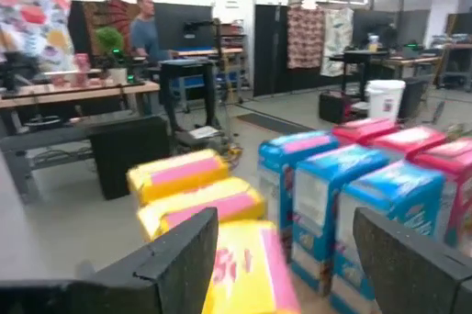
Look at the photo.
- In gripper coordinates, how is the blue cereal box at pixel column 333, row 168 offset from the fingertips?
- right: 47 mm / down: 24 mm / forward: 121 mm
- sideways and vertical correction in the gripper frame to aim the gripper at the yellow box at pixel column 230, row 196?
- left: 29 mm / down: 26 mm
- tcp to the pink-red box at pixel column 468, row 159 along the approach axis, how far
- 138 mm
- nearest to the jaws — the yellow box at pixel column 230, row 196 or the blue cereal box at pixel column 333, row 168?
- the yellow box
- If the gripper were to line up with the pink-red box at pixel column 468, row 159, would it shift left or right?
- right
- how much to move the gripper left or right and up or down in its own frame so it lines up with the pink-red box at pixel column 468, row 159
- right: 164 mm / down: 22 mm
